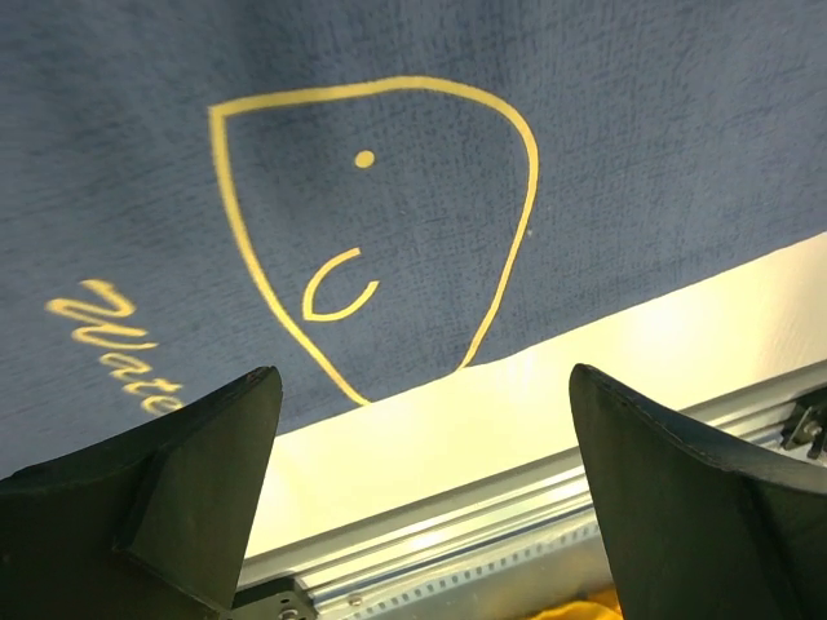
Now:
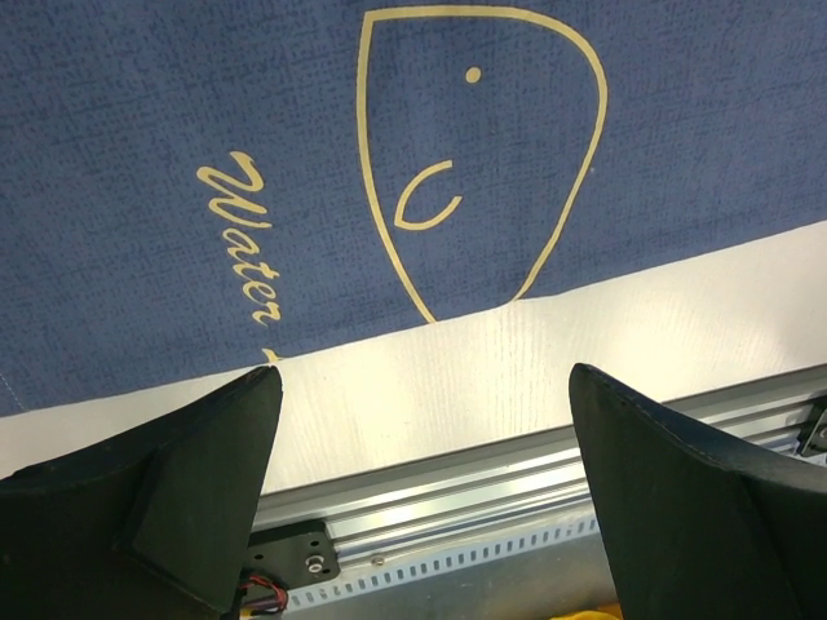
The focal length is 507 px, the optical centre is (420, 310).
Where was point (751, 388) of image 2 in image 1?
[731, 397]
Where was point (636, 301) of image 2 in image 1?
[597, 345]
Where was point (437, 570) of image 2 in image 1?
[419, 596]
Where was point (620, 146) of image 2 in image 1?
[561, 203]
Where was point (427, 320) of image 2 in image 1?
[360, 404]
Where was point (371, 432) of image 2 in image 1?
[324, 500]
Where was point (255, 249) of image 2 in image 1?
[145, 368]
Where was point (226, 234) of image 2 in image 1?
[105, 359]
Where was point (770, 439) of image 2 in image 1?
[755, 437]
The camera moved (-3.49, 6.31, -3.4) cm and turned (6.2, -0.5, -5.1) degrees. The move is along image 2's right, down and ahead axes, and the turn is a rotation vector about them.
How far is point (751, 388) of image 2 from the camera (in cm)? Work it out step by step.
Match in image 1: (731, 397)
Lens distortion: small
With the camera's turn undone = (731, 397) rotated by (-6.2, 0.5, 5.1) degrees = (734, 484)
Disparity in y = 484 - 388 = 96 px
Pixels from centre = 484 - 310 = 174 px
Depth = (focal length · move down - pixels from centre · move ahead) / disparity = (507 · 6.31 - 174 · (-3.4)) / 96 = (3199.17 - (-591.6)) / 96 = 3790.77 / 96 = 39.5 cm
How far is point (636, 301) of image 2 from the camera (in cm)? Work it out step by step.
Match in image 1: (597, 345)
Lens distortion: small
With the camera's turn undone = (597, 345) rotated by (-6.2, 0.5, 5.1) degrees = (598, 417)
Disparity in y = 417 - 301 = 116 px
Pixels from centre = 417 - 310 = 107 px
Depth = (focal length · move down - pixels from centre · move ahead) / disparity = (507 · 6.31 - 107 · (-3.4)) / 116 = (3199.17 - (-363.8)) / 116 = 3562.97 / 116 = 30.7 cm
